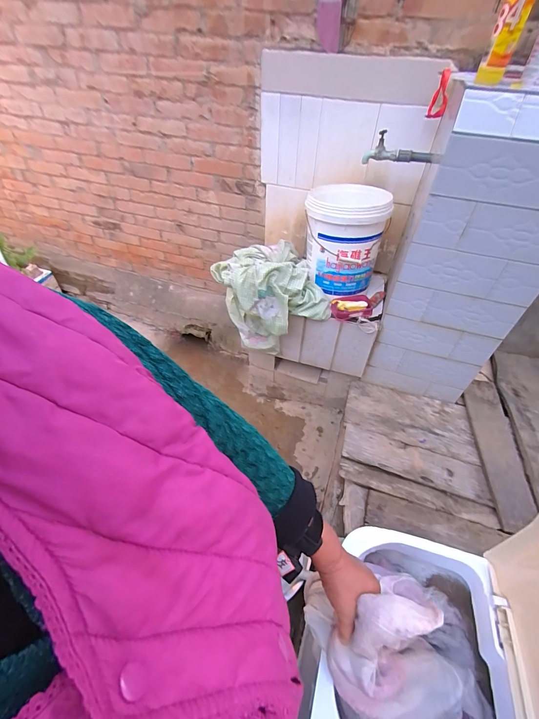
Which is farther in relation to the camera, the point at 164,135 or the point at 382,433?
the point at 164,135

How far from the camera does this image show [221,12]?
1.039 metres

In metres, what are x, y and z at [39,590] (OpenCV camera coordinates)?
(-0.082, 0.082, 0.112)

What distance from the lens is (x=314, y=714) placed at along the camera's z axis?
437mm

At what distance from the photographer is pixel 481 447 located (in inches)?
47.51

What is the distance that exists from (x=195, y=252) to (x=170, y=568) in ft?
5.906

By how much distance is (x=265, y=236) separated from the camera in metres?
1.553

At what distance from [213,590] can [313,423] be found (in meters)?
1.476

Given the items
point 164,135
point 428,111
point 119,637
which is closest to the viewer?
point 119,637

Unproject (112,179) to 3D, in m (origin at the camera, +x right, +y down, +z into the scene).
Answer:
(-0.823, -0.941, 1.650)

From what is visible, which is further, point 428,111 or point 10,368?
point 428,111

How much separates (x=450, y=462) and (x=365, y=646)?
948 millimetres

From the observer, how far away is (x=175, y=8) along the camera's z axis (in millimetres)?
1063

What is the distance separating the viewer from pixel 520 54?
39.46 inches

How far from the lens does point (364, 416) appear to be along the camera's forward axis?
1.310 metres

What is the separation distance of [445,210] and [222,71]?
949 millimetres

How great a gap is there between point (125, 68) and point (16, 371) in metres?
1.671

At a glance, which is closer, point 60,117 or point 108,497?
point 108,497

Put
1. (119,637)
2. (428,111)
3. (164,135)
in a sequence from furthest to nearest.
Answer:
(164,135)
(428,111)
(119,637)

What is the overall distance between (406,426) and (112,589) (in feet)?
4.336

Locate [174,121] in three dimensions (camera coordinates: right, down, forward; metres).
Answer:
(-0.400, -1.000, 1.324)

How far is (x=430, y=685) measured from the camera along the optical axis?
1.521 ft

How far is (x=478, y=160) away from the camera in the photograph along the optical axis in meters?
0.784
